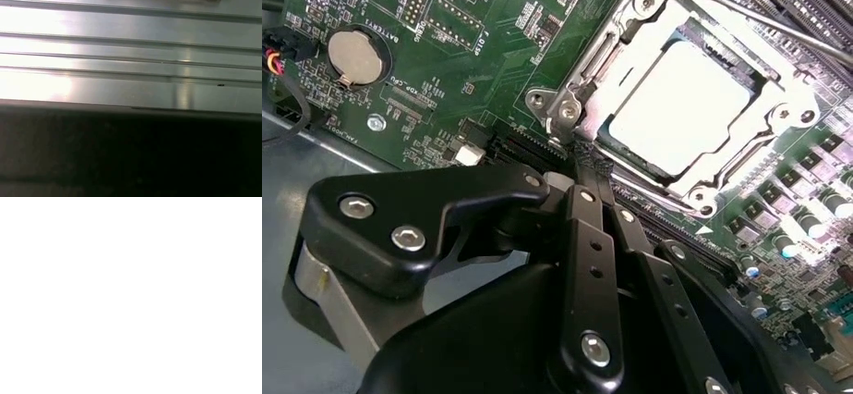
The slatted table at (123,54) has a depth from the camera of 197mm.
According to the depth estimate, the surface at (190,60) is 199mm from the camera.
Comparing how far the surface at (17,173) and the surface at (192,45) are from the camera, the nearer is the surface at (17,173).
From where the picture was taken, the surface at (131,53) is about 197mm away.
